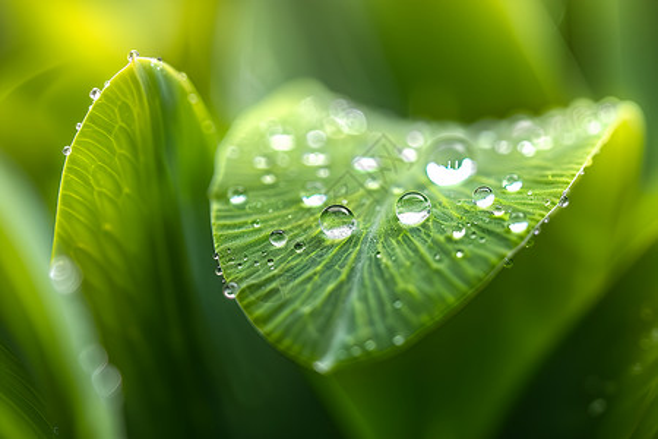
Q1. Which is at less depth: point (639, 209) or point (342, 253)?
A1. point (342, 253)

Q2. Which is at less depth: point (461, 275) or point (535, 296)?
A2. point (461, 275)

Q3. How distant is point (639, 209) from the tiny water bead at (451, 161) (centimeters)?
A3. 2.4 cm

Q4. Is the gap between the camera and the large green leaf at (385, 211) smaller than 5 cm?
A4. no

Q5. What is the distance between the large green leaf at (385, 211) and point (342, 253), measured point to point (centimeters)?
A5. 0.8 cm

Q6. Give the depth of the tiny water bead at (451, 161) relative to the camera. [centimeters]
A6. 10.1 cm

